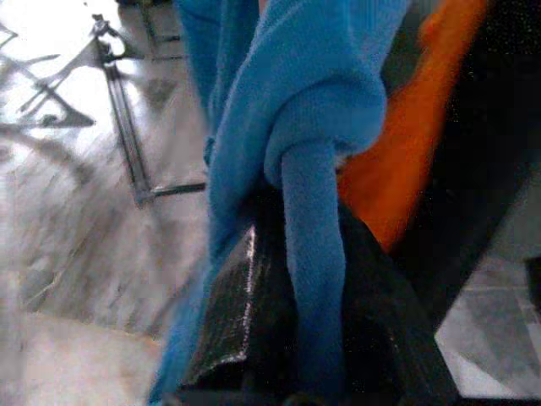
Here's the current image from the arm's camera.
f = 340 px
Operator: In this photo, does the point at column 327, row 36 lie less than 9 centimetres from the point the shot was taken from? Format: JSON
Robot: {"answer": true}
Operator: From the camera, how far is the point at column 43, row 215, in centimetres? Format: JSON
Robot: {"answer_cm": 86.5}
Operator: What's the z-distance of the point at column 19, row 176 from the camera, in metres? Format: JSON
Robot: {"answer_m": 0.933}
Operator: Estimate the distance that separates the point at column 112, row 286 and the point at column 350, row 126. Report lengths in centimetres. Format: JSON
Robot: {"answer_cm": 81.3}
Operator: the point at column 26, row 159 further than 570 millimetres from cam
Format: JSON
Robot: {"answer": true}
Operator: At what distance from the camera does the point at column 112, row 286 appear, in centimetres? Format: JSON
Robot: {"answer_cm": 76.1}
